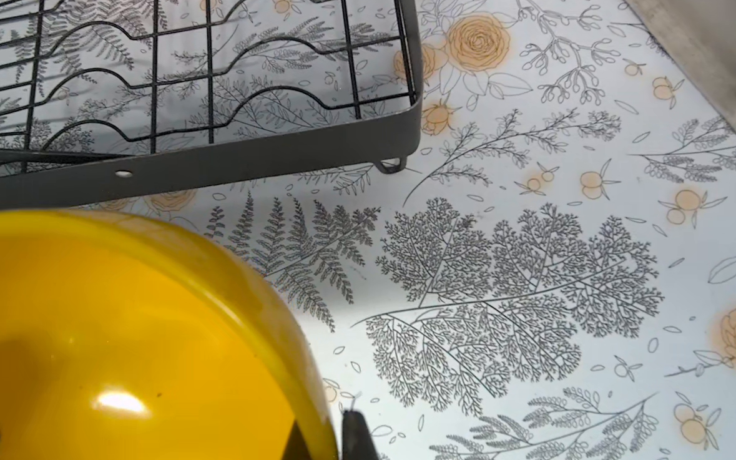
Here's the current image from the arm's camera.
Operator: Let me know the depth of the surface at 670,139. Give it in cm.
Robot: 25.4 cm
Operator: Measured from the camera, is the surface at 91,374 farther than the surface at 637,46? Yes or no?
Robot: no
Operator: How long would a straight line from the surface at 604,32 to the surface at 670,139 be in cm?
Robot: 7.2 cm
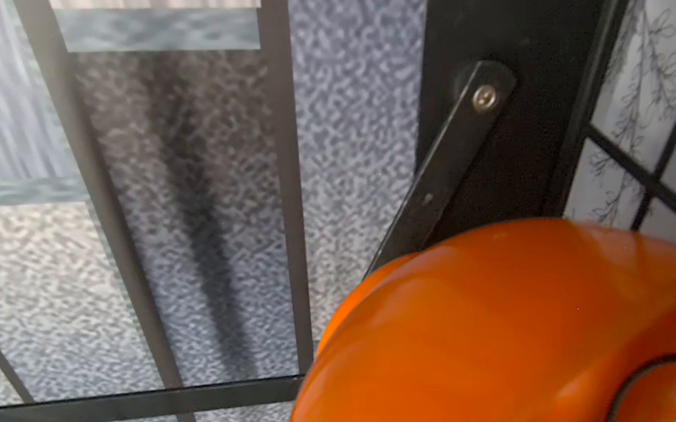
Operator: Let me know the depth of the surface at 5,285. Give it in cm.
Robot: 27.0 cm
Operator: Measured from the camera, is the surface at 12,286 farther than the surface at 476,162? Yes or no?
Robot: yes
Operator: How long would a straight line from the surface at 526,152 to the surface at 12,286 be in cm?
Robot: 27.6 cm
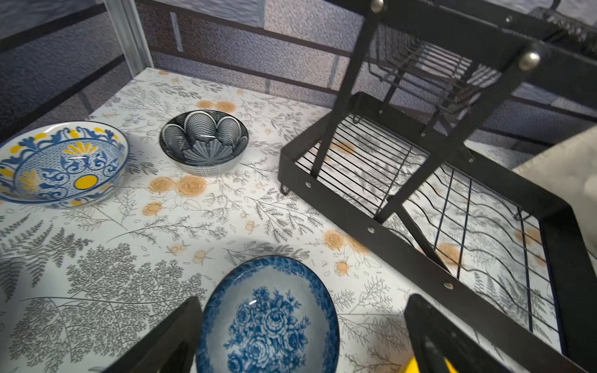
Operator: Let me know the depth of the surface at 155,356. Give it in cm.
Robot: 7.1 cm
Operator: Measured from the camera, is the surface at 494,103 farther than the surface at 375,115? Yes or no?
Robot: no
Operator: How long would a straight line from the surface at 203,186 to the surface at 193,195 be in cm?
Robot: 1.9 cm
